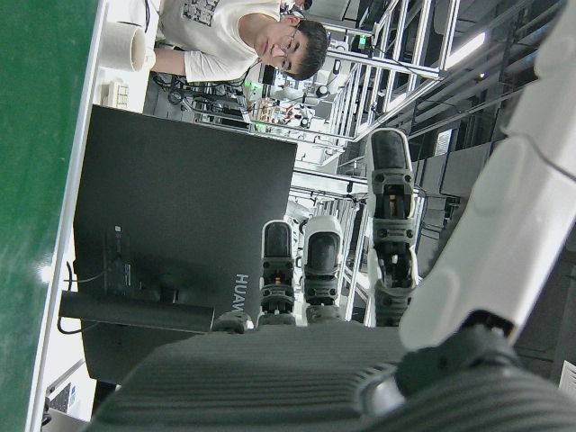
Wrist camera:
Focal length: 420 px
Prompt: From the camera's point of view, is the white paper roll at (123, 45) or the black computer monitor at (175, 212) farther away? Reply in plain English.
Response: The white paper roll is the more distant one.

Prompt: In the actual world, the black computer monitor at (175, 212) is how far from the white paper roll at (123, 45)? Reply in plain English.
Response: Around 363 mm, point to point.

